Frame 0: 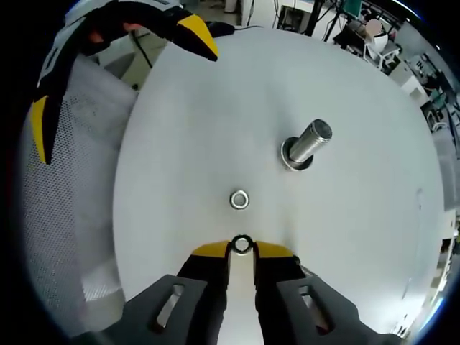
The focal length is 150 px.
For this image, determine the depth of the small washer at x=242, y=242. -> Approx. 124 mm
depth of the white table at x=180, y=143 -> Approx. 162 mm
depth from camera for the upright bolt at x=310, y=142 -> Approx. 107 mm
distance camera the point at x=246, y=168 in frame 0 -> Approx. 156 mm
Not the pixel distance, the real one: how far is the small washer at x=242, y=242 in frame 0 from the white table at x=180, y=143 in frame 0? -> Approx. 122 mm
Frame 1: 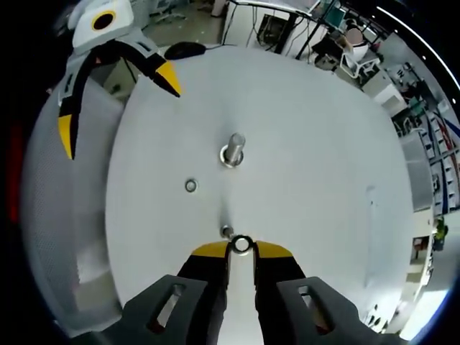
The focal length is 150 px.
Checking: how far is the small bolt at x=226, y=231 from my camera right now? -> Approx. 207 mm
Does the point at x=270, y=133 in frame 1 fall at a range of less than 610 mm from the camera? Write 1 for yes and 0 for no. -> 1
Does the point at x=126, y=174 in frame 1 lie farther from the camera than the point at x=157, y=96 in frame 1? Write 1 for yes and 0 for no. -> 0
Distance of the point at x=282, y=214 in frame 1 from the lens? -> Approx. 233 mm
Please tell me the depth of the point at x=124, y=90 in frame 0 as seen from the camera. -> Approx. 164 mm
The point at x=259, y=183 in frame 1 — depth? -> Approx. 240 mm
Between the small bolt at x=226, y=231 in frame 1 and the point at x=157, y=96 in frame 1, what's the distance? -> Approx. 284 mm
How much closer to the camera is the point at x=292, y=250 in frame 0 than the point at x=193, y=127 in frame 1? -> 110 mm
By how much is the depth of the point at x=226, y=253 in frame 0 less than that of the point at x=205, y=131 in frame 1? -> 164 mm
